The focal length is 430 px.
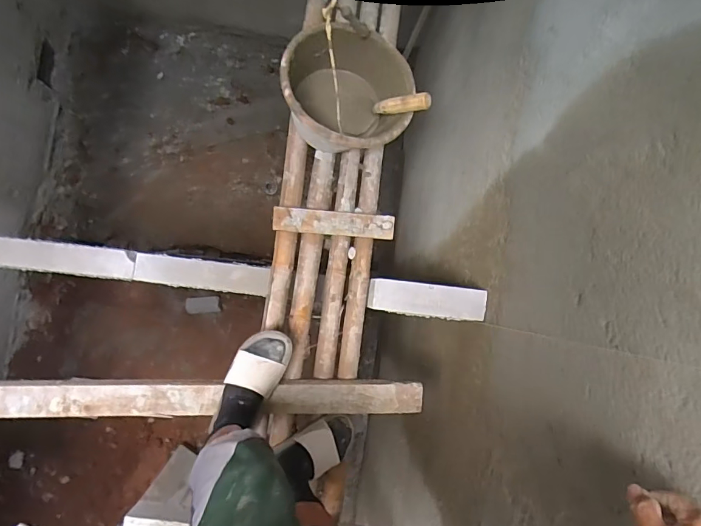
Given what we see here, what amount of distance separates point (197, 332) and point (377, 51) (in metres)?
2.128

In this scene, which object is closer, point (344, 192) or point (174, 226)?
point (344, 192)

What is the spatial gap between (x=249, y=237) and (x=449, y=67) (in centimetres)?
152.3

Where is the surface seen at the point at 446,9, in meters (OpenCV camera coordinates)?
(0.422, -1.113, 1.890)

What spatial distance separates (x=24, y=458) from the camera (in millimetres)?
2181

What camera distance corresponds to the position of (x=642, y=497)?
1.400 ft

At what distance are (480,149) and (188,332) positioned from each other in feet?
6.784

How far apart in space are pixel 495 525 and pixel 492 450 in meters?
0.133

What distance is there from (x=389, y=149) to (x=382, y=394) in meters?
1.909

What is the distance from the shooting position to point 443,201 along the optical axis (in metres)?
1.554

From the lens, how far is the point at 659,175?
0.552m

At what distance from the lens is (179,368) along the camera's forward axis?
257.4 cm

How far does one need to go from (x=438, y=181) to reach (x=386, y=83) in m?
0.733

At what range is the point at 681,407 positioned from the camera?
0.473 metres

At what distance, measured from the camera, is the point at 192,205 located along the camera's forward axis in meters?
2.661

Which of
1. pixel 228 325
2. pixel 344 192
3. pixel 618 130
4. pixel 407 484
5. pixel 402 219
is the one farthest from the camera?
pixel 228 325

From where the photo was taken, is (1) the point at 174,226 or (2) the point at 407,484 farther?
(1) the point at 174,226

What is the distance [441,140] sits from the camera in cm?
169.2

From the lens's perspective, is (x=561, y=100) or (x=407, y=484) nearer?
(x=561, y=100)

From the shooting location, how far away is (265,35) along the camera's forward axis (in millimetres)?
2569

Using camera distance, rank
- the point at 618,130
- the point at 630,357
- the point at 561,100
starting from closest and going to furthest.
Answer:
the point at 630,357, the point at 618,130, the point at 561,100

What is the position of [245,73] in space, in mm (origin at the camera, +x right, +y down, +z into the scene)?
(-646, -1167, 2659)

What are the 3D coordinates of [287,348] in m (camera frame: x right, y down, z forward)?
(-0.138, 0.188, 0.947)
